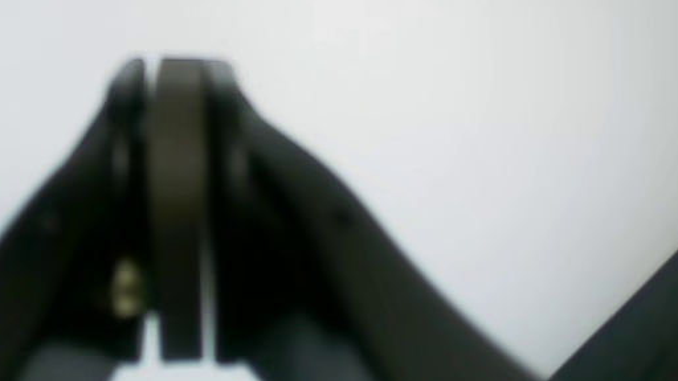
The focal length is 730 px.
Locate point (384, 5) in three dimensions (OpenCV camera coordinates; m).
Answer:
(0.013, -0.058, 0.232)

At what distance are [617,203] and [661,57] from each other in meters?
0.102

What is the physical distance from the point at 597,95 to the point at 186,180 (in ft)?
0.992

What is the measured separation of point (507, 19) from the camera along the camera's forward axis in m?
0.277

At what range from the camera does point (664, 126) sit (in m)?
0.425

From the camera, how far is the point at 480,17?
26.7 centimetres

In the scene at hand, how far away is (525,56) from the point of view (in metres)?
0.299

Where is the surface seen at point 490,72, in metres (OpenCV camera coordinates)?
(0.055, -0.045, 0.291)

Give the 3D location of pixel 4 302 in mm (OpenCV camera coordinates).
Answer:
(-32, 11, 65)

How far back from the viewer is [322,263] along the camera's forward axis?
0.251ft

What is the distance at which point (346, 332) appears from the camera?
7.0 cm

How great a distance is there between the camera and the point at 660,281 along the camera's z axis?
1.952 feet

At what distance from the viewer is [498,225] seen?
37.2 centimetres

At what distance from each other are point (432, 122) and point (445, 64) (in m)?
0.025

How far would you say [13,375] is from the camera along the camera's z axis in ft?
0.193

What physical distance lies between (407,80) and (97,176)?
18.7 centimetres
